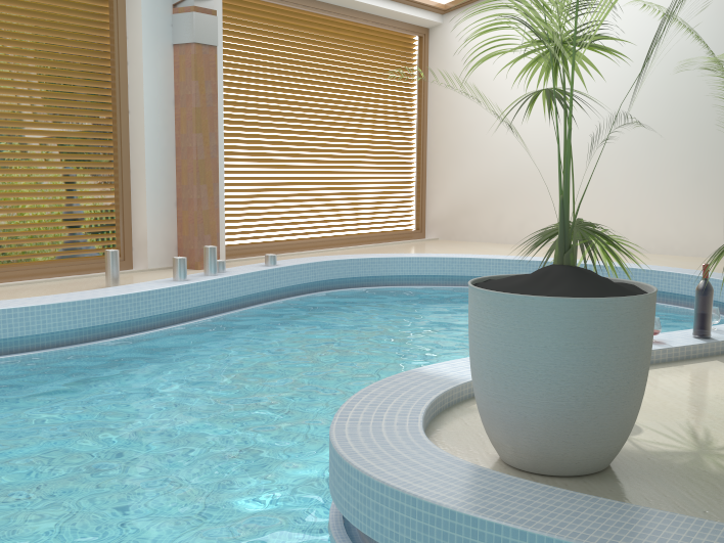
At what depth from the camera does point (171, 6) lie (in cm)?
897

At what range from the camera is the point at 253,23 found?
10.5 meters

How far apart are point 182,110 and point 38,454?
17.9 feet

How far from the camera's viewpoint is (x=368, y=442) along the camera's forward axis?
3211 millimetres

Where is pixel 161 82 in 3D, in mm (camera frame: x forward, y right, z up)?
(8931, -1939, 1827)

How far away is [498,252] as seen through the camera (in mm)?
11376

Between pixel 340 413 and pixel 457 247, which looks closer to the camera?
pixel 340 413

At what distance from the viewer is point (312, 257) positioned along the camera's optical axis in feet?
31.8

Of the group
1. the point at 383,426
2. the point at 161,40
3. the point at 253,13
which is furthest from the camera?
the point at 253,13

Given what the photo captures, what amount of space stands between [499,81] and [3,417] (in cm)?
918

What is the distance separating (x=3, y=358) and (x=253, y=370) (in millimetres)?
1726

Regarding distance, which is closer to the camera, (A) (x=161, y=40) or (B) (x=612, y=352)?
(B) (x=612, y=352)

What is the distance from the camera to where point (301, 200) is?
11464mm

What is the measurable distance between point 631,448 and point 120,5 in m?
7.06

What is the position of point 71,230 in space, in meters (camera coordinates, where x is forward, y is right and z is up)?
(8.79, -2.77, 0.39)

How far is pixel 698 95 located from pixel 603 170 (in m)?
1.48

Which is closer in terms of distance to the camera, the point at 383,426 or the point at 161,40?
the point at 383,426

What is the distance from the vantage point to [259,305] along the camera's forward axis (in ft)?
27.9

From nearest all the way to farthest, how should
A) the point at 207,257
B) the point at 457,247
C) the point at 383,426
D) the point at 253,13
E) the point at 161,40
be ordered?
the point at 383,426
the point at 207,257
the point at 161,40
the point at 253,13
the point at 457,247

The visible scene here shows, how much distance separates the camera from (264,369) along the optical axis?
19.2ft

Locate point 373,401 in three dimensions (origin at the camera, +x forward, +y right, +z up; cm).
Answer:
(377, 5, -54)

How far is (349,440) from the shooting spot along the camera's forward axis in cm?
323

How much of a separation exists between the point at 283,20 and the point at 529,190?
394 centimetres
